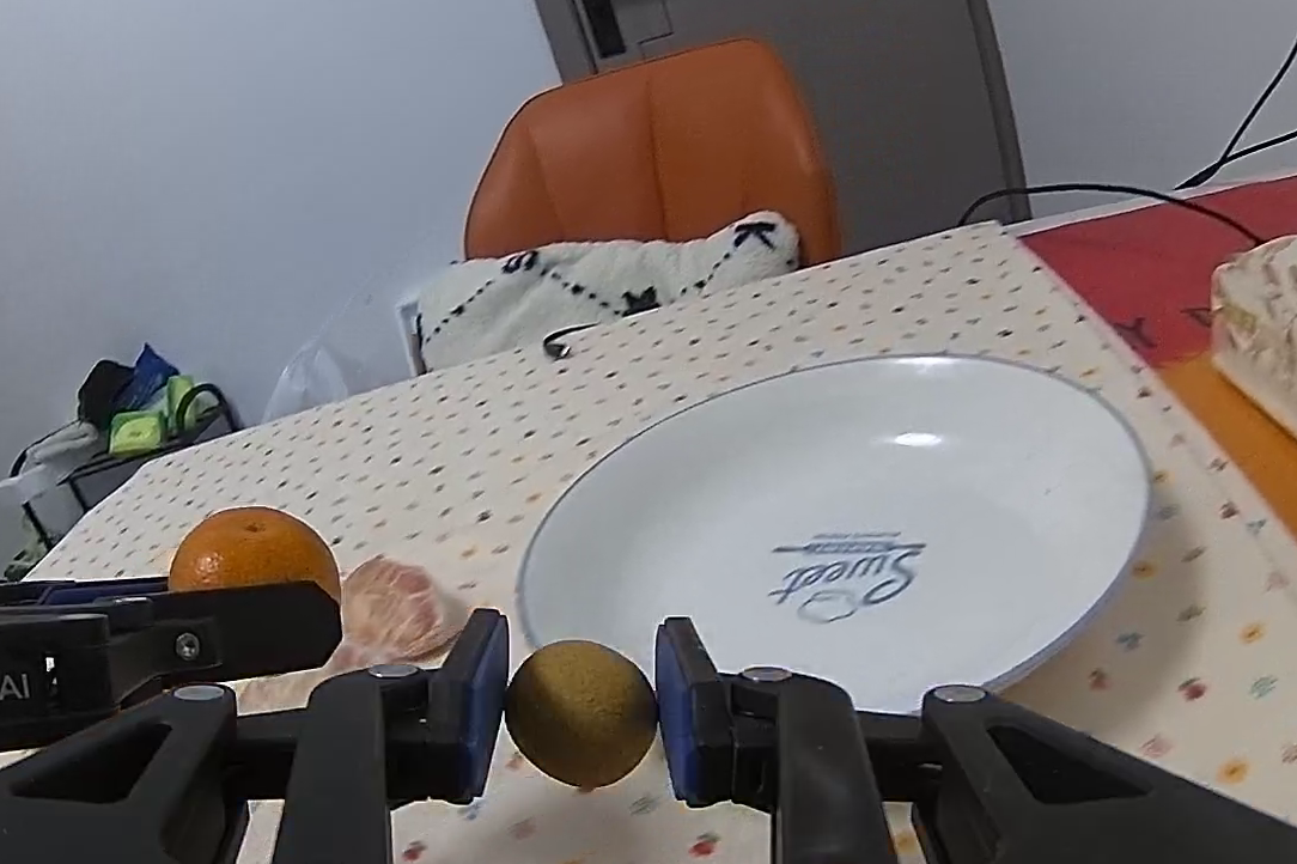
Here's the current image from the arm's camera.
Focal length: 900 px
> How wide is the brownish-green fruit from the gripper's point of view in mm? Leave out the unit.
22
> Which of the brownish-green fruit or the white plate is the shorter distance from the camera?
brownish-green fruit
